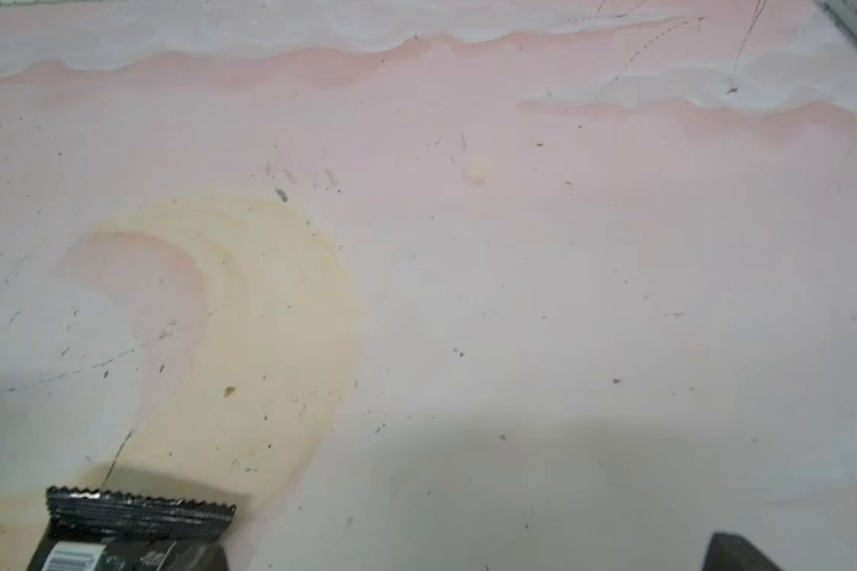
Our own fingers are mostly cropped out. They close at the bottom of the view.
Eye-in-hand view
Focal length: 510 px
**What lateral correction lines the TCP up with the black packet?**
98 mm left

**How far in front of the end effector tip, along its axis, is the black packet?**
~34 mm

